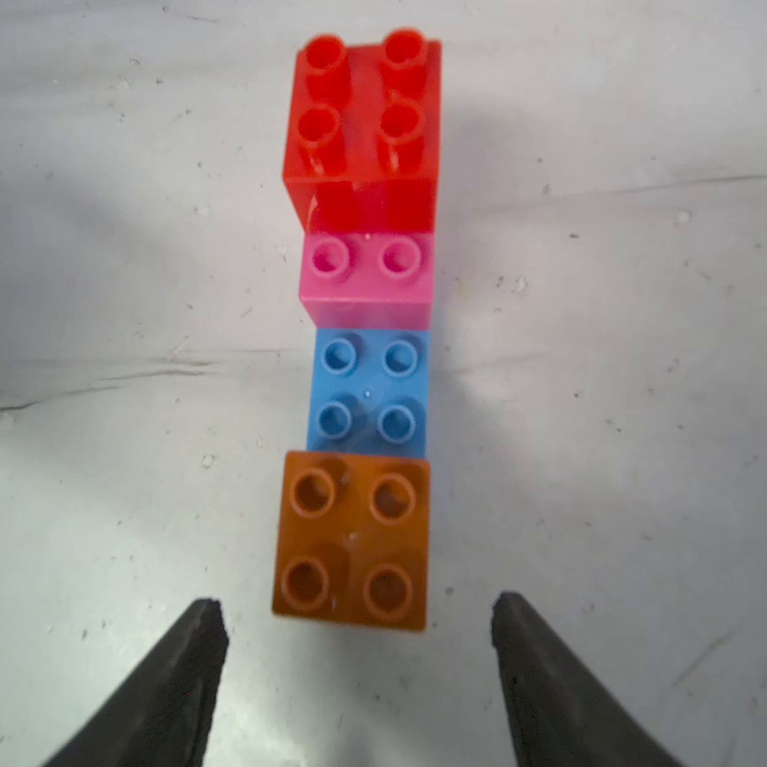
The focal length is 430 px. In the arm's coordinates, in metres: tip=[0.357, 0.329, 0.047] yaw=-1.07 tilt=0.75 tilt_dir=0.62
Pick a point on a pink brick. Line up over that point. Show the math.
Pink brick: pixel (365, 278)
Going straight down, the gripper lands at: (355, 620)
Offset right in the image ≈ 0.004 m
Offset up in the image ≈ 0.071 m
Image right, in the arm's axes = (cos(yaw), sin(yaw)) = (cos(-1.07), sin(-1.07)) = (0.480, -0.877)
Image up, in the arm's axes = (-sin(yaw), cos(yaw)) = (0.877, 0.480)
Move = offset right · image right + offset up · image up = 0.004 · (0.480, -0.877) + 0.071 · (0.877, 0.480) = (0.064, 0.031) m
New position = tip + move = (0.357, 0.329) + (0.064, 0.031) = (0.421, 0.360) m
Length of the move = √(0.064² + 0.031²) = 0.071 m
Lined up before moving (within 0.02 m)? 0.071 ≥ 0.02, so no
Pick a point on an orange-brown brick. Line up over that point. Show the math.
Orange-brown brick: pixel (353, 542)
Going straight down, the gripper lands at: (355, 620)
Offset right in the image ≈ 0.001 m
Offset up in the image ≈ 0.017 m
Image right, in the arm's axes = (cos(yaw), sin(yaw)) = (cos(-1.07), sin(-1.07)) = (0.480, -0.877)
Image up, in the arm's axes = (-sin(yaw), cos(yaw)) = (0.877, 0.480)
Move = offset right · image right + offset up · image up = 0.001 · (0.480, -0.877) + 0.017 · (0.877, 0.480) = (0.015, 0.007) m
New position = tip + move = (0.357, 0.329) + (0.015, 0.007) = (0.372, 0.336) m
Length of the move = √(0.015² + 0.007²) = 0.017 m
Lined up before moving (within 0.02 m)? 0.017 < 0.02, so yes
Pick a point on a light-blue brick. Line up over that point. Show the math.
Light-blue brick: pixel (367, 392)
Going straight down, the gripper lands at: (355, 620)
Offset right in the image ≈ 0.002 m
Offset up in the image ≈ 0.050 m
Image right, in the arm's axes = (cos(yaw), sin(yaw)) = (cos(-1.07), sin(-1.07)) = (0.480, -0.877)
Image up, in the arm's axes = (-sin(yaw), cos(yaw)) = (0.877, 0.480)
Move = offset right · image right + offset up · image up = 0.002 · (0.480, -0.877) + 0.050 · (0.877, 0.480) = (0.045, 0.022) m
New position = tip + move = (0.357, 0.329) + (0.045, 0.022) = (0.402, 0.351) m
Length of the move = √(0.045² + 0.022²) = 0.050 m
Lined up before moving (within 0.02 m)? 0.050 ≥ 0.02, so no
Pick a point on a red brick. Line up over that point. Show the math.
Red brick: pixel (365, 114)
Going straight down, the gripper lands at: (355, 620)
Offset right in the image ≈ 0.006 m
Offset up in the image ≈ 0.096 m
Image right, in the arm's axes = (cos(yaw), sin(yaw)) = (cos(-1.07), sin(-1.07)) = (0.480, -0.877)
Image up, in the arm's axes = (-sin(yaw), cos(yaw)) = (0.877, 0.480)
Move = offset right · image right + offset up · image up = 0.006 · (0.480, -0.877) + 0.096 · (0.877, 0.480) = (0.087, 0.041) m
New position = tip + move = (0.357, 0.329) + (0.087, 0.041) = (0.444, 0.370) m
Length of the move = √(0.087² + 0.041²) = 0.096 m
Lined up before moving (within 0.02 m)? 0.096 ≥ 0.02, so no
